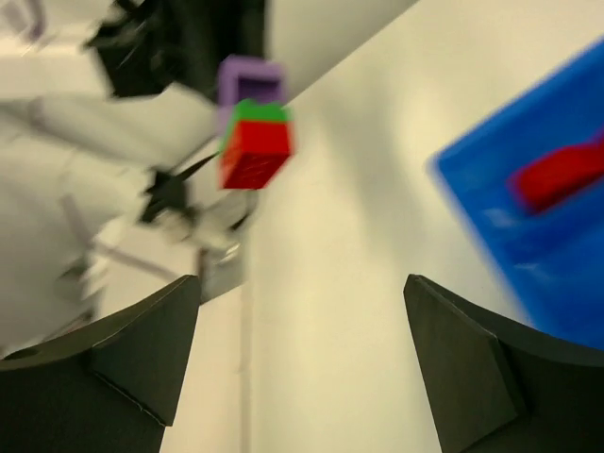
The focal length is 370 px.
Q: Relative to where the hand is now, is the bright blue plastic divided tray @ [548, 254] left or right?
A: right
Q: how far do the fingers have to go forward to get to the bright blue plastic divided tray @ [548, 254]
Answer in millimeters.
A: 102
